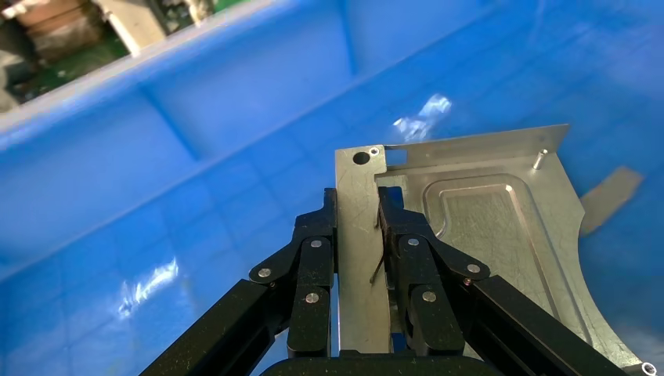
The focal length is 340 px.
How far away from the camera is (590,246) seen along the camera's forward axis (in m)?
0.248

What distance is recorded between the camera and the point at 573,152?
29.5 cm

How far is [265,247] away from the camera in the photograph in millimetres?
300

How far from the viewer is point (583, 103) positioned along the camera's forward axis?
32.2 cm

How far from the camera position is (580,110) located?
318 millimetres

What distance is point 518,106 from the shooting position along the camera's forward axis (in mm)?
335

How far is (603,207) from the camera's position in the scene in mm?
262
